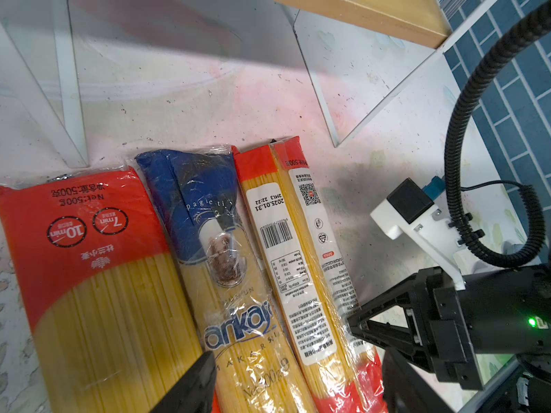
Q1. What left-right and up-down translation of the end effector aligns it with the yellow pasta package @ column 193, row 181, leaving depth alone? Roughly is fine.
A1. The horizontal and vertical correction to target the yellow pasta package @ column 193, row 181 is 4 in to the left and 1 in up.

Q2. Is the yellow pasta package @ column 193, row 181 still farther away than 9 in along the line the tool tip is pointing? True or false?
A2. False.

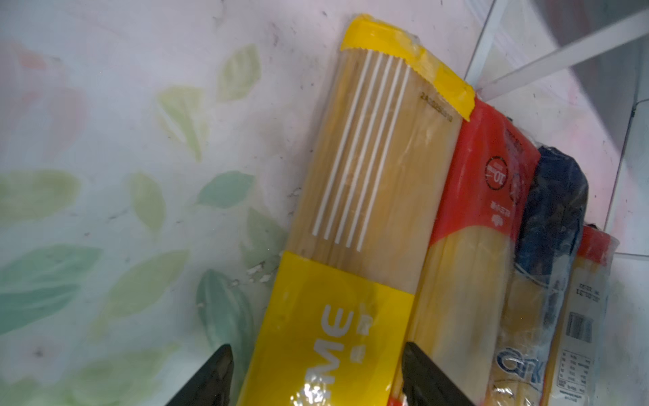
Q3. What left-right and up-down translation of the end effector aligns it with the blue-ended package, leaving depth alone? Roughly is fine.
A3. The horizontal and vertical correction to target the blue-ended package is 6 in to the right and 0 in up.

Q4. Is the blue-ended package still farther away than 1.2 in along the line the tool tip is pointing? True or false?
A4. True.

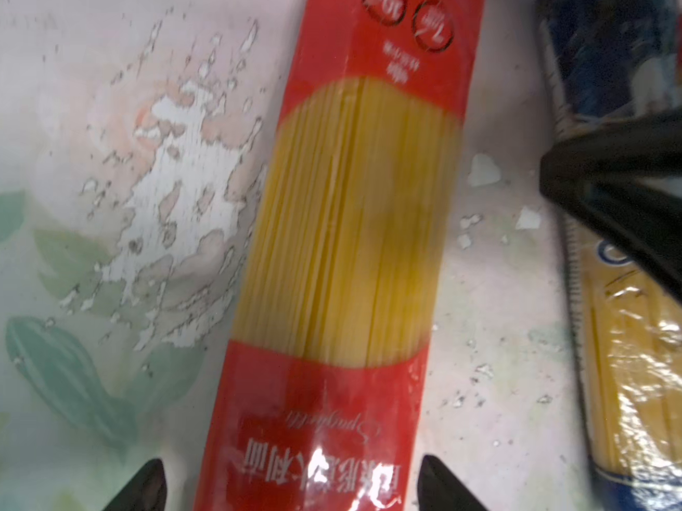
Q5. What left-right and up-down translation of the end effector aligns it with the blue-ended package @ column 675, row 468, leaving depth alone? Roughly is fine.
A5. The horizontal and vertical correction to target the blue-ended package @ column 675, row 468 is 7 in to the right and 2 in down.

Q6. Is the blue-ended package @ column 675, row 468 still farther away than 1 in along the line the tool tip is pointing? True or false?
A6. True.

